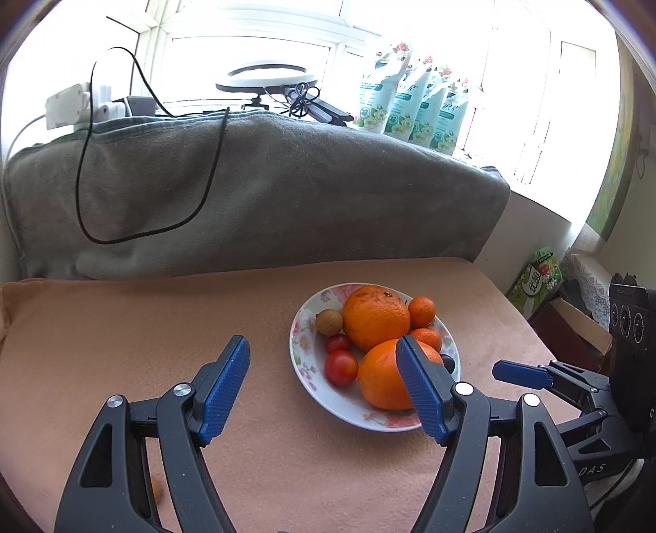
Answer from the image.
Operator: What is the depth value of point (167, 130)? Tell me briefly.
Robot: Looks like 18.2 cm.
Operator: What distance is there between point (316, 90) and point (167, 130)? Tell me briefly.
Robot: My estimate is 22.6 cm.
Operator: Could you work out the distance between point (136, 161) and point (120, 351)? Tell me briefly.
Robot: Close to 19.3 cm.
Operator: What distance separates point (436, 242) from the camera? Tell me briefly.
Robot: That's 40.5 cm.
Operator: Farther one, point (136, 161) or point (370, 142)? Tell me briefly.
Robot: Point (370, 142) is the more distant one.
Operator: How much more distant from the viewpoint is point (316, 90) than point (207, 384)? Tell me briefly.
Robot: Roughly 22.5 cm farther from the camera.
